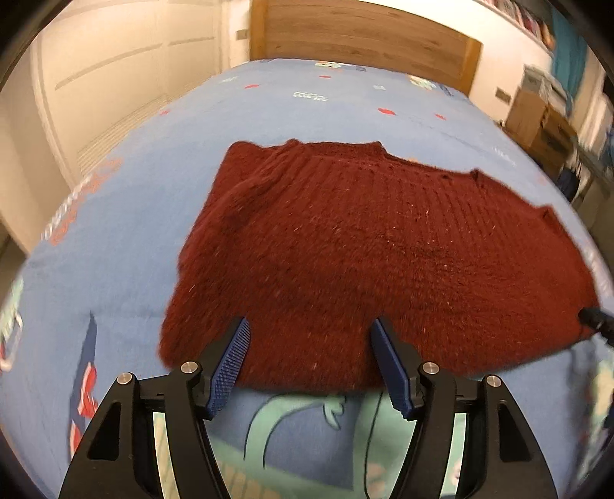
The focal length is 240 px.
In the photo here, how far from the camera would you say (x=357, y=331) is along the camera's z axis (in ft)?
0.430

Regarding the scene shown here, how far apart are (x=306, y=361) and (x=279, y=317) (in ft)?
0.099

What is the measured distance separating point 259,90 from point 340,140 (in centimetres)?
42.0

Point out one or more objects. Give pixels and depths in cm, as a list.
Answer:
- dark red knitted sweater (345,245): 16.7 cm

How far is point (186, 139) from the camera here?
365 mm

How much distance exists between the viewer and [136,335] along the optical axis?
151 millimetres

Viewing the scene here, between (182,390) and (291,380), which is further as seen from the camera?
(291,380)

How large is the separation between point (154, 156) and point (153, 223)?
202mm

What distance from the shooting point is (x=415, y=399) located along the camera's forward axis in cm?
6.3

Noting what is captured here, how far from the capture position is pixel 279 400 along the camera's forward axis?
0.114 m

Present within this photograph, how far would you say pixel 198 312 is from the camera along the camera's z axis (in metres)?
0.128

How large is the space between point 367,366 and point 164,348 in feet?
0.388

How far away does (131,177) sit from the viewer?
0.953 feet

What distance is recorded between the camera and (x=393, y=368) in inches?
3.27

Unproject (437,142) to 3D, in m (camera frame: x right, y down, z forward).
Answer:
(0.271, -0.247, 0.402)

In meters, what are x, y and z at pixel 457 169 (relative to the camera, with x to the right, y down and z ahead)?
(0.261, -0.158, 0.336)

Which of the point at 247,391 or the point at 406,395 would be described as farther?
the point at 247,391

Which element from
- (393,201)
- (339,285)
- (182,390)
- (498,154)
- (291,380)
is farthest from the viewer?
(498,154)
